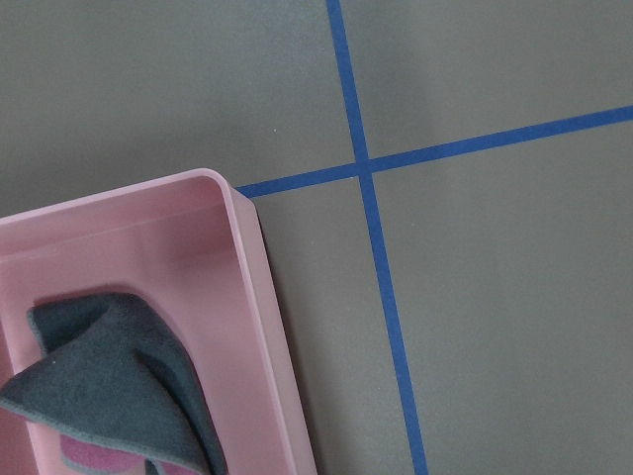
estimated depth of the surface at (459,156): 0.341 m
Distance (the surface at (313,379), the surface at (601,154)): 0.272 m
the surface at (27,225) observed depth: 0.281 m
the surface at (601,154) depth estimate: 0.333 m
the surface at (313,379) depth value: 0.356 m
